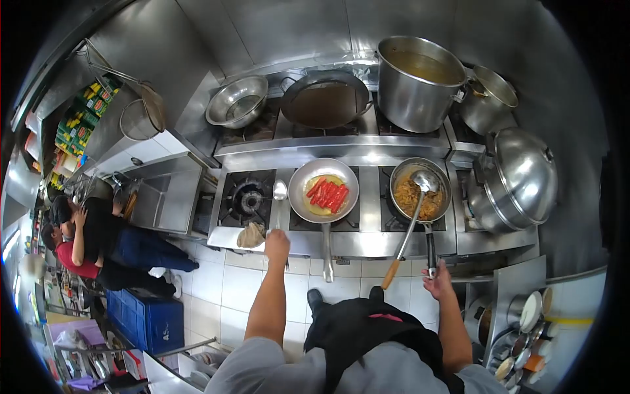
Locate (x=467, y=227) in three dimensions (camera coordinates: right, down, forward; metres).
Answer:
(0.692, 0.110, 0.669)

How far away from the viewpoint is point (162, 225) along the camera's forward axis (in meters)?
0.938

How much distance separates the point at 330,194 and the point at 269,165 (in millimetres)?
353

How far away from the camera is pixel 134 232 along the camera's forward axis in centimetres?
105.3

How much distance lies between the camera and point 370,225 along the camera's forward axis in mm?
795

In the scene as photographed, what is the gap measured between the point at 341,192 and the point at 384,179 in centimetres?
20.1

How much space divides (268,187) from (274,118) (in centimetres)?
34.0

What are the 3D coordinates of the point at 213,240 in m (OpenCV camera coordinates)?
(-0.471, 0.189, 0.919)

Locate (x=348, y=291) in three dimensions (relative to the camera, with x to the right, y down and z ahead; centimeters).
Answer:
(28.9, 63.0, 131.7)

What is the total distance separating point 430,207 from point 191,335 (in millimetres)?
2065

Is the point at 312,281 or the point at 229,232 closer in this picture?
the point at 229,232

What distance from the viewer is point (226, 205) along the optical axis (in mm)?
959

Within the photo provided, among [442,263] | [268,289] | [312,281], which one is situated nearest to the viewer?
[268,289]

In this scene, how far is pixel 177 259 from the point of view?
5.014ft

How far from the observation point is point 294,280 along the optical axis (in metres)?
1.443

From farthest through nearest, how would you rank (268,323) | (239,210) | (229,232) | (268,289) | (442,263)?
1. (239,210)
2. (229,232)
3. (442,263)
4. (268,289)
5. (268,323)

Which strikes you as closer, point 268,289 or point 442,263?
point 268,289

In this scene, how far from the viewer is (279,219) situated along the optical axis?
2.862 feet

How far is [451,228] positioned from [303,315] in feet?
3.764

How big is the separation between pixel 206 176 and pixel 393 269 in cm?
107.7

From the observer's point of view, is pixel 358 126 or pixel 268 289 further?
pixel 358 126

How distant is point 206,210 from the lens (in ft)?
4.387

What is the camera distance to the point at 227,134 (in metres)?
0.973
